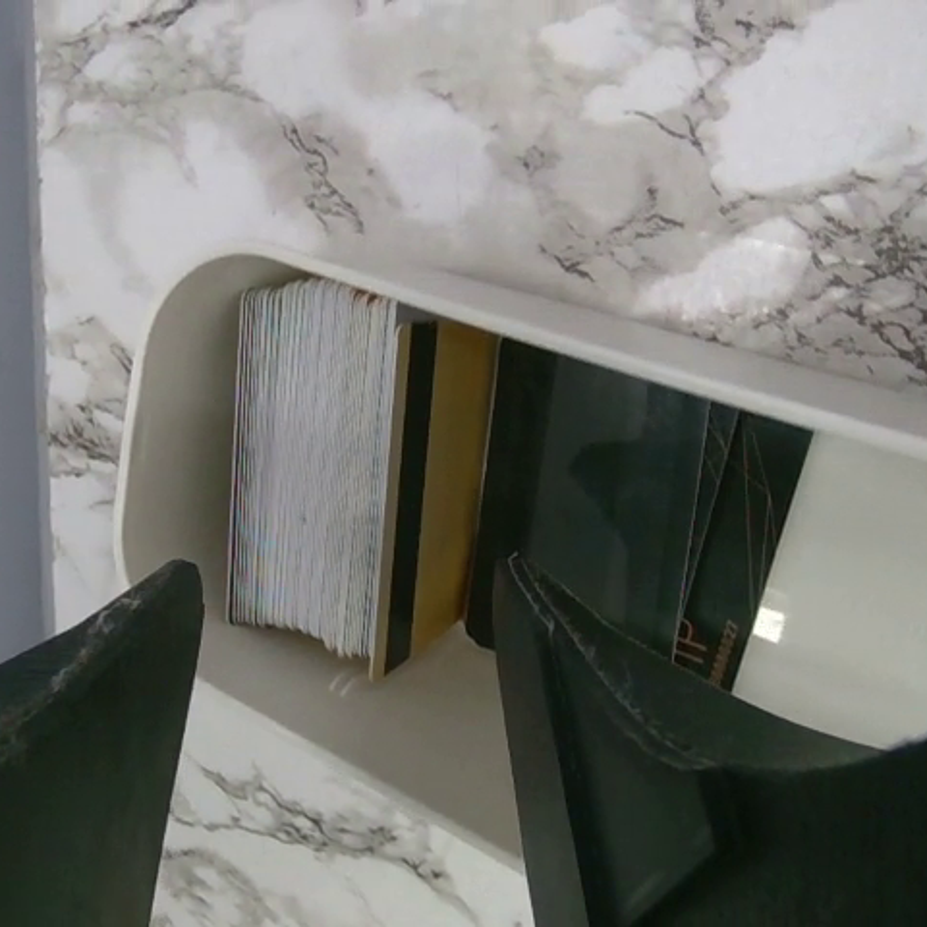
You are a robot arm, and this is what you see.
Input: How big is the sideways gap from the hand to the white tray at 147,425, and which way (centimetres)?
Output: It comes to 4.9 cm to the left.
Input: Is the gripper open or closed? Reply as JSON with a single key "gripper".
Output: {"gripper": "open"}
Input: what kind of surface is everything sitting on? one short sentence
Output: It's a white and grey marble-patterned surface with dark veins.
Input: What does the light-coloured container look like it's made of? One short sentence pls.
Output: It looks like smooth, glossy plastic.
